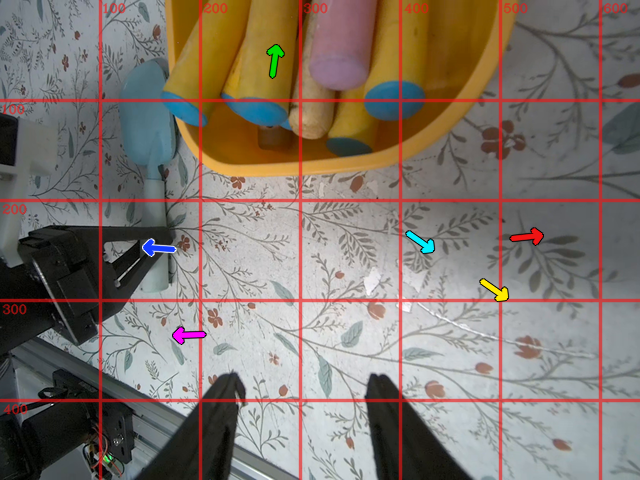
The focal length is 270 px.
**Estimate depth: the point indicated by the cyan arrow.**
about 6.6 inches

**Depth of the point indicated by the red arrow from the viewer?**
about 5.8 inches

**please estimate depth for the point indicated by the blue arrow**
about 9.6 inches

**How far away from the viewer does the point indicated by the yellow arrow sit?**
about 6.2 inches

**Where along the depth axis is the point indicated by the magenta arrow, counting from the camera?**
about 11.1 inches

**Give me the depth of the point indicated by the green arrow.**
about 5.1 inches

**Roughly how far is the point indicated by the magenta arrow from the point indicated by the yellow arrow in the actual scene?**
about 11.6 inches

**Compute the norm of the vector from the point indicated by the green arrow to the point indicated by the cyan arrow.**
about 5.3 inches

